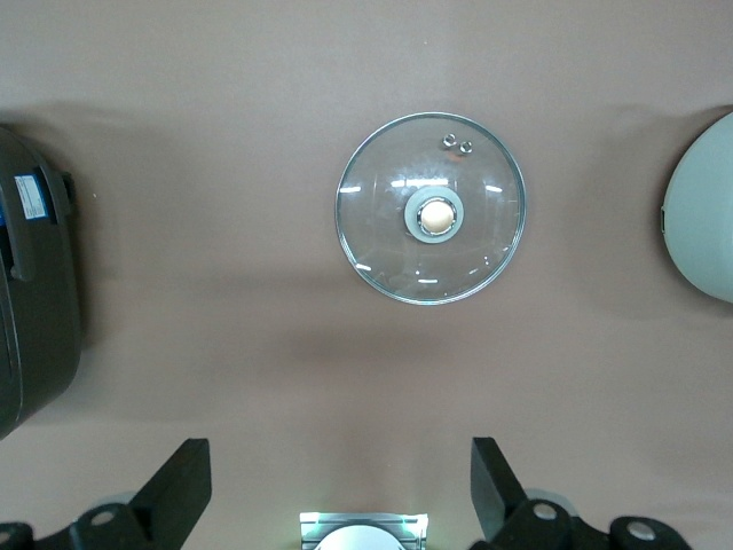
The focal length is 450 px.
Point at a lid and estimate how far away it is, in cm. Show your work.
Location: (432, 209)
Opposite edges: (430, 114), (430, 304)
Apparent size = 304 - 114 = 190 px
True size ~ 23.7 cm
Distance from the camera = focal length * true size / apparent size = 450 * 23.7 / 190 = 56.1 cm
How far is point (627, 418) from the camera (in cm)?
63.7
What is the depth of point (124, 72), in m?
0.511
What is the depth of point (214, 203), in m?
0.551
